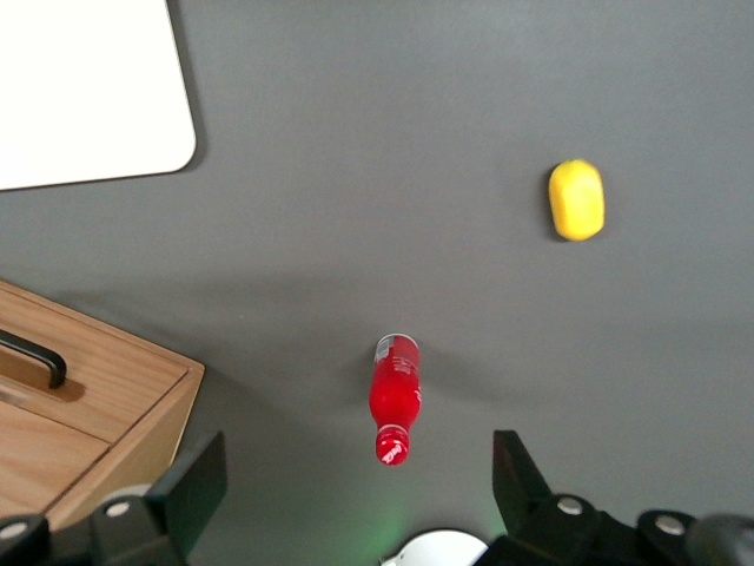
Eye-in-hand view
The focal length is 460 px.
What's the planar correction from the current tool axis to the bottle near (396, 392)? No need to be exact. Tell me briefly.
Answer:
You'd move 1 in right and 3 in down.
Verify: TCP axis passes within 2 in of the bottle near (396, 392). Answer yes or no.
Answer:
no
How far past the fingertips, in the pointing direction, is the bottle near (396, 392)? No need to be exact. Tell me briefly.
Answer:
Roughly 10 in ahead of the tips.
